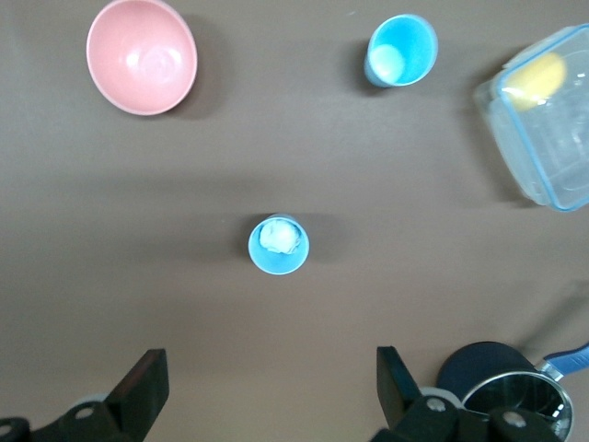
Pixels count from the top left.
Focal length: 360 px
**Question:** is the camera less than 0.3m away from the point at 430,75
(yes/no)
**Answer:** No.

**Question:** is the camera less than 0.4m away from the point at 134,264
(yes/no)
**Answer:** No.

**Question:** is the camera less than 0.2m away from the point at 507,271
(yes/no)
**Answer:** No.

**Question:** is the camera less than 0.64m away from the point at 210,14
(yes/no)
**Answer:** Yes.

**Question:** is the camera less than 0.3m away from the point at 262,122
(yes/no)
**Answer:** No.

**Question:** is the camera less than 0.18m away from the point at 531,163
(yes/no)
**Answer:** No.

